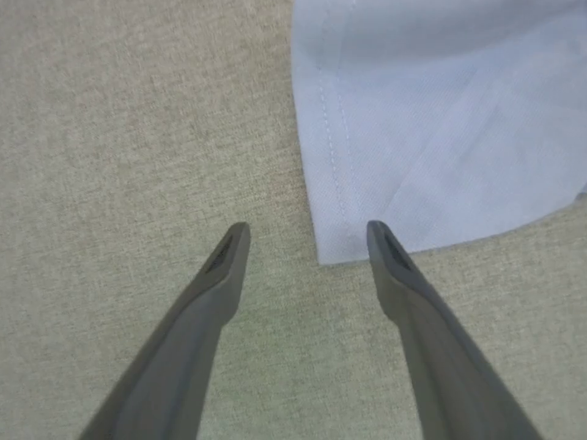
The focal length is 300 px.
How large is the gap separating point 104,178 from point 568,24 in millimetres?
199

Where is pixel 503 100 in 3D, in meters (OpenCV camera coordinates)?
(0.081, -0.046, 0.110)

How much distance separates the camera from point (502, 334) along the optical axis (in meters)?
0.118

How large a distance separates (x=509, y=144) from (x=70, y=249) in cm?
19.3

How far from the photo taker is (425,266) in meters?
0.118

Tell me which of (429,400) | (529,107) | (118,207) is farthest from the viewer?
(118,207)

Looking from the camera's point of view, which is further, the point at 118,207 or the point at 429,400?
the point at 118,207

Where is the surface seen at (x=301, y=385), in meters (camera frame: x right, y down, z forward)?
(0.003, 0.071, 0.130)

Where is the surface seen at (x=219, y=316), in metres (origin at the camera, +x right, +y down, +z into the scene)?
(-0.020, 0.025, 0.079)

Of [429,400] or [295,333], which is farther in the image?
[295,333]

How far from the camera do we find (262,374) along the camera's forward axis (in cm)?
13.1

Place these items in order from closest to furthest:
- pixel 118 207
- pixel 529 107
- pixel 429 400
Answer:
pixel 429 400 < pixel 529 107 < pixel 118 207

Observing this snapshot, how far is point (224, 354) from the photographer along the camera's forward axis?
13.2 cm

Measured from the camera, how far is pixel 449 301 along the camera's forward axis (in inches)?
4.66

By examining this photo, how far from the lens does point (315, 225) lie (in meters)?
0.120

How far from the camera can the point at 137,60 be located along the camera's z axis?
0.128 m

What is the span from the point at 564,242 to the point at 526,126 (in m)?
0.048

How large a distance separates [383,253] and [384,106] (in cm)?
6.2

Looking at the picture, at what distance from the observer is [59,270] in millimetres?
138

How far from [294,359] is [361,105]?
0.109 meters

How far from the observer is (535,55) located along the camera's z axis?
0.108 meters

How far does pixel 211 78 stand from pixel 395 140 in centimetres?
8.0
